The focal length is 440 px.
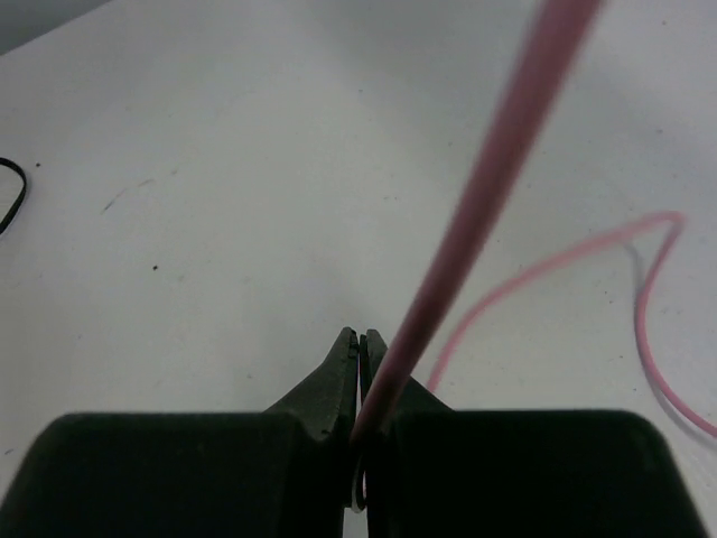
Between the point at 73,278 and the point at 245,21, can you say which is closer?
the point at 73,278

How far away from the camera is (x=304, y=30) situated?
14.92 inches

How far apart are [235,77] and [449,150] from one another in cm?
19.7

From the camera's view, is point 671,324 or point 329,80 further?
point 329,80

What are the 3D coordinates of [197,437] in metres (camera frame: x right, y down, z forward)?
(-0.012, 0.012, 0.033)

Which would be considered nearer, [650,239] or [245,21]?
[650,239]

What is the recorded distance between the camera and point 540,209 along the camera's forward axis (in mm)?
267

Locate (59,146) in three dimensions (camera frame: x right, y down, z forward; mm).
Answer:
(-257, -106, 368)

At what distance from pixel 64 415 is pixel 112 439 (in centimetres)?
28.8

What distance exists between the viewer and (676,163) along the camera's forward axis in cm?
26.4

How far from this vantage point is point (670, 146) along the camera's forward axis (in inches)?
10.61

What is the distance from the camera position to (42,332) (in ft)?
0.946

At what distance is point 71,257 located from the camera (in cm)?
31.3

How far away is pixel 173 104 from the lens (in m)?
0.366

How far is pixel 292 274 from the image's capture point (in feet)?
0.904

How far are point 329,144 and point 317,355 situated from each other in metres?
0.155

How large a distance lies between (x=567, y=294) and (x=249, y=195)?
0.215 meters
